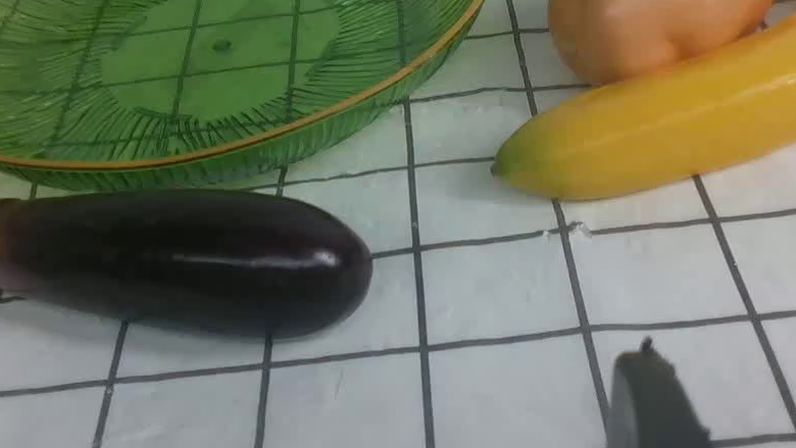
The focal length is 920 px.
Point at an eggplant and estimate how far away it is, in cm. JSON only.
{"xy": [229, 262], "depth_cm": 26.6}
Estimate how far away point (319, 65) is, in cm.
39.8
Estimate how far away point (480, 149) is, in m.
0.340
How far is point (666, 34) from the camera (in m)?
0.317
